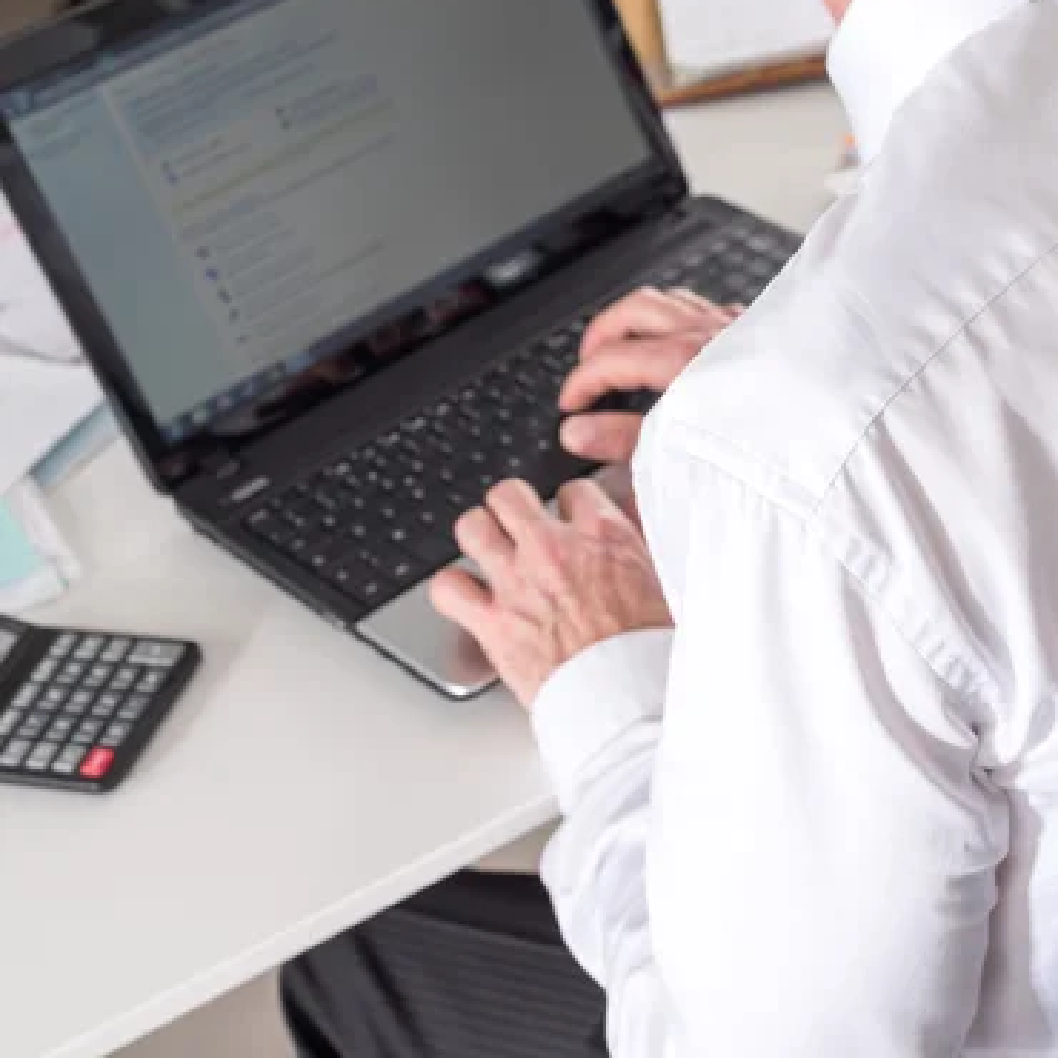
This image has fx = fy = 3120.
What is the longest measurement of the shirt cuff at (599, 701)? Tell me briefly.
Approximately 0.09 metres.
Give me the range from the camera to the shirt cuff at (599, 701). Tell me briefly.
Around 1.50 metres.
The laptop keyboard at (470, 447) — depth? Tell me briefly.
Around 1.69 metres.
